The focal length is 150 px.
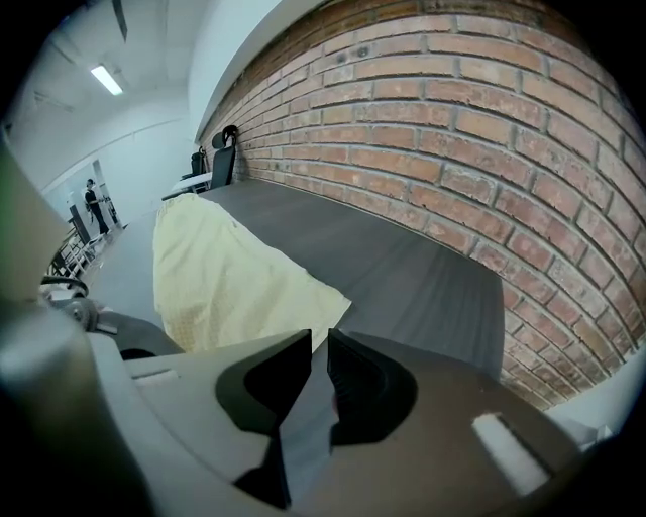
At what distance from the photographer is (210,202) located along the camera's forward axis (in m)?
0.517

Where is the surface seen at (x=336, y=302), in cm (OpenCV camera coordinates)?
(1.9, 6.0, 18.6)

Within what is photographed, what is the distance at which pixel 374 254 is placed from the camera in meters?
0.268

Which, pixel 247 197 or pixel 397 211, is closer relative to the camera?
pixel 397 211

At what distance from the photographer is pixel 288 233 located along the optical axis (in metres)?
0.325

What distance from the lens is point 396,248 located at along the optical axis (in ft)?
0.928

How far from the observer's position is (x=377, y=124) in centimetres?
28.7

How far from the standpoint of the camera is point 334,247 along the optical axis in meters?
0.284

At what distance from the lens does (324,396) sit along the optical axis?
10.6cm

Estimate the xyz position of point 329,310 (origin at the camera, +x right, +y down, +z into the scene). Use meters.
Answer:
(0.010, 0.066, 0.174)

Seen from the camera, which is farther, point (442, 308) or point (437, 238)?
point (437, 238)

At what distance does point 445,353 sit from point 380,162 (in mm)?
401

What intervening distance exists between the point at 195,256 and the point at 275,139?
0.629m

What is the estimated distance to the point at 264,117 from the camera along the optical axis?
22.22 inches

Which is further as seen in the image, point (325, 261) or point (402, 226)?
point (402, 226)

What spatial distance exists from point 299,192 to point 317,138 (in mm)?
213

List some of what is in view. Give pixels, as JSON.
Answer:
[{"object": "brick wall", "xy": [453, 120]}]

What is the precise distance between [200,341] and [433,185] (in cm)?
47.3
